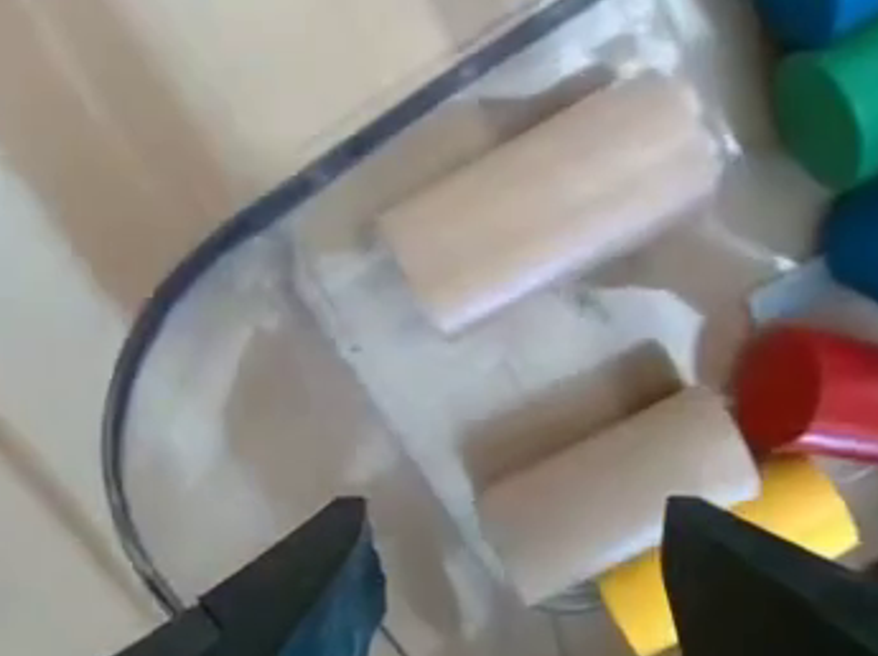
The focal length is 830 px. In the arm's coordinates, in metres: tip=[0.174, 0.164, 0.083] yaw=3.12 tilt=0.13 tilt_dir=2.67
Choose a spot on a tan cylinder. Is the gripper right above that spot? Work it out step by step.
Tan cylinder: at (612, 471)
Where the gripper would land: (466, 343)
Error right in the picture ~ 0.037 m
Error up in the picture ~ -0.037 m
Picture right, in the arm's axes = (cos(yaw), sin(yaw)) = (cos(3.12), sin(3.12)) = (-1.000, 0.022)
Picture up, in the arm's axes = (-sin(yaw), cos(yaw)) = (-0.022, -1.000)
Move = error right * picture right + error up * picture up = 0.037 * (-1.000, 0.022) + (-0.037) * (-0.022, -1.000) = (-0.036, 0.038) m
Target = tip + move = (0.174, 0.164) + (-0.036, 0.038) = (0.138, 0.202) m
Distance to move = sqrt((-0.036)**2 + 0.038**2) = 0.052 m
Lined up (within 0.02 m)? 0.052 >= 0.02, so no
